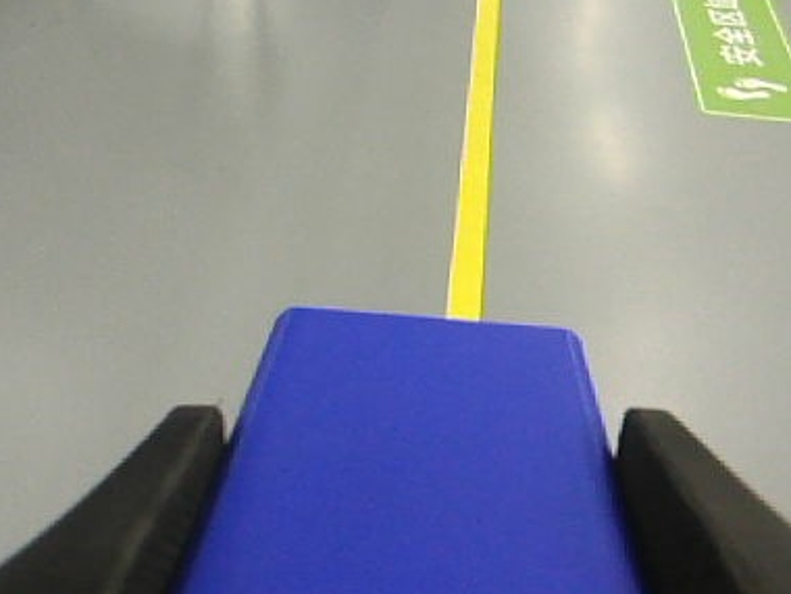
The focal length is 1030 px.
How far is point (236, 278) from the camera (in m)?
1.705
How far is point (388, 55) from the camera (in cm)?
238.0
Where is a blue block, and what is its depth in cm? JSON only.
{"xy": [411, 584], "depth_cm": 11.1}
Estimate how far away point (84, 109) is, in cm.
210.9
